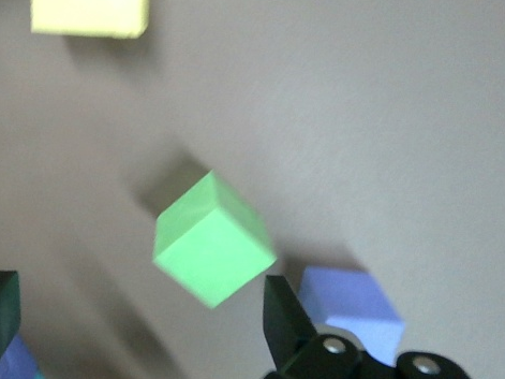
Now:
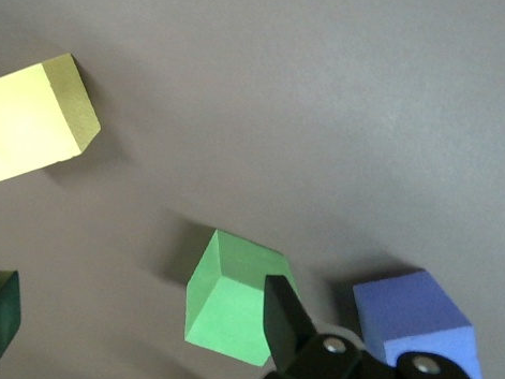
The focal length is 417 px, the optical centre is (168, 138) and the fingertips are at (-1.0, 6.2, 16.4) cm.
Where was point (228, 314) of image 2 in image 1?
[204, 249]
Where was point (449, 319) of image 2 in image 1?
[387, 312]
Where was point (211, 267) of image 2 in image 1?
[201, 201]
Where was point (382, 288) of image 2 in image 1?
[331, 275]
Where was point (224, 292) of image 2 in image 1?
[210, 226]
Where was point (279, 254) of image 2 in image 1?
[257, 213]
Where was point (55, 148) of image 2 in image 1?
[116, 18]
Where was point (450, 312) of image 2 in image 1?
[388, 308]
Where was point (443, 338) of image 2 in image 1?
[378, 326]
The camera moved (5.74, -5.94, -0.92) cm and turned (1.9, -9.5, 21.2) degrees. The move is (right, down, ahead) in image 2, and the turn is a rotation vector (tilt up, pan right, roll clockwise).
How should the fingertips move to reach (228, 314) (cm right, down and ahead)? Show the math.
Match in image 1: (204, 249)
Lens distortion: small
Corrected for the turn = (204, 249) rotated by (-1.9, 9.5, -21.2) degrees = (317, 233)
Shift in x = 317 - 228 = 89 px
Pixels from centre = 317 - 168 = 149 px
Depth = (focal length * move right - pixels from centre * move ahead) / shift = (417 * 5.74 - 149 * (-0.92)) / 89 = (2393.58 - (-137.08)) / 89 = 2530.66 / 89 = 28.4 cm
Right of the camera = (x - centre x) * depth / focal length = (228 - 168) * 28.4 / 417 = 4.1 cm
Down from the camera = (y - centre y) * depth / focal length = (314 - 138) * 28.4 / 417 = 12.0 cm
From the fingertips = (right, down, depth) - fingertips = (4.1, 12.0, 28.4) - (-1.0, 6.2, 16.4) = (5.1, 5.8, 12.0) cm
Is that point where the fingertips would close? no
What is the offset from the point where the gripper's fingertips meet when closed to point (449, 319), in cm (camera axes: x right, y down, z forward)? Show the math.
Match in image 1: (387, 312)
Lens distortion: small
Corrected for the turn = (387, 312) rotated by (-1.9, 9.5, -21.2) degrees = (547, 233)
Shift in x = 547 - 449 = 98 px
Pixels from centre = 547 - 168 = 379 px
Depth = (focal length * move right - pixels from centre * move ahead) / shift = (417 * 5.74 - 379 * (-0.92)) / 98 = (2393.58 - (-348.68)) / 98 = 2742.26 / 98 = 28.0 cm
Right of the camera: about 19.1 cm
Down from the camera: about 12.3 cm
From the fingertips = (right, down, depth) - fingertips = (19.1, 12.3, 28.0) - (-1.0, 6.2, 16.4) = (20.1, 6.1, 11.6) cm
Is that point where the fingertips would close? no
